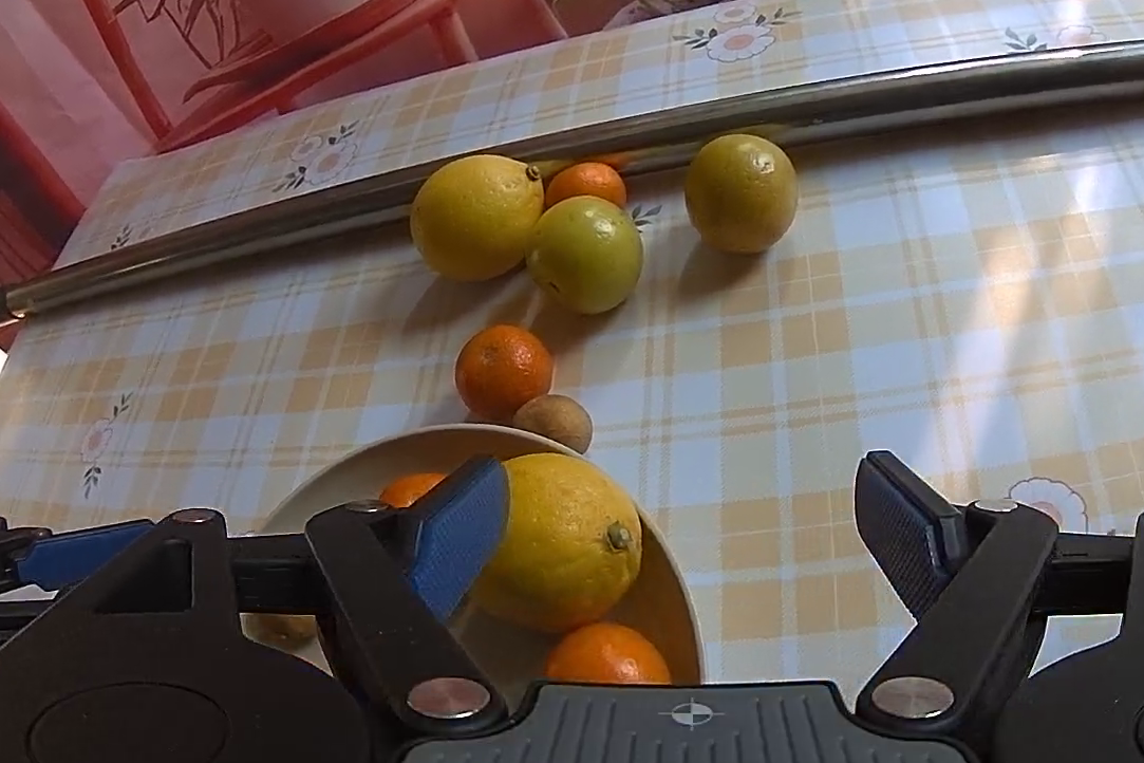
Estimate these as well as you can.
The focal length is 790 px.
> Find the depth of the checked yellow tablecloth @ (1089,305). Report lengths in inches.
10.5 in.
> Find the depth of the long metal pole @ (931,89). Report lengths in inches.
12.9 in.
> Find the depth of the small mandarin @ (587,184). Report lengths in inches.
13.2 in.
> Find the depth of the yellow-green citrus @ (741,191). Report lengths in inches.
11.8 in.
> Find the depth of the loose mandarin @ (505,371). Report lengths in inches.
11.3 in.
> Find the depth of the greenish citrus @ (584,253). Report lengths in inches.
11.8 in.
